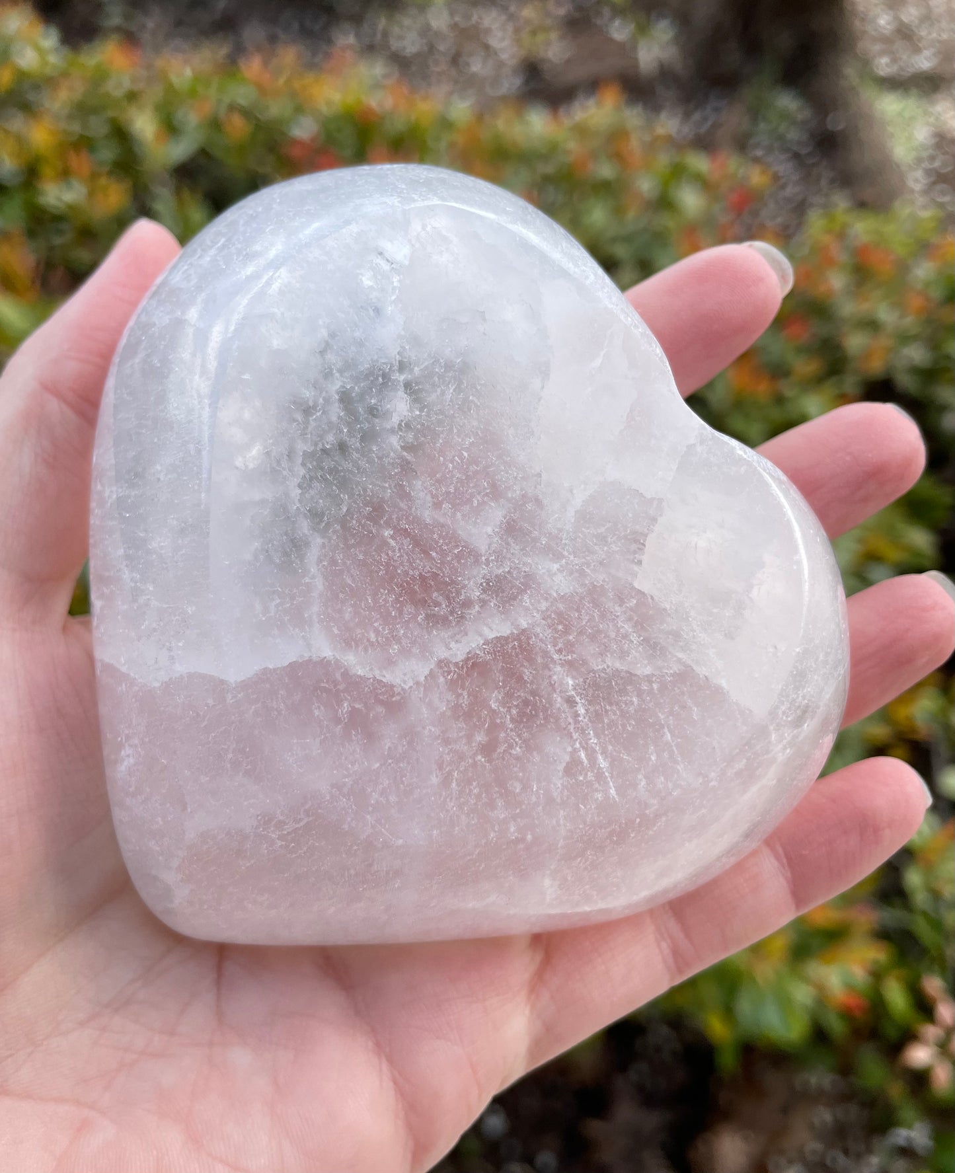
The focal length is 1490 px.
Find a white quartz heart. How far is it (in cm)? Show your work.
Location: (438, 582)
Edges: (203, 236), (649, 905)
Apparent size = √((649 − 203)² + (905 − 236)²) = 804 px
Real size ≈ 9.6 cm
Depth = focal length × real size / apparent size = 1490 × 9.6 / 804 = 17.8 cm
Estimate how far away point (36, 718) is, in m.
0.191
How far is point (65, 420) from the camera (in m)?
0.195
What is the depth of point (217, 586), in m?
0.174
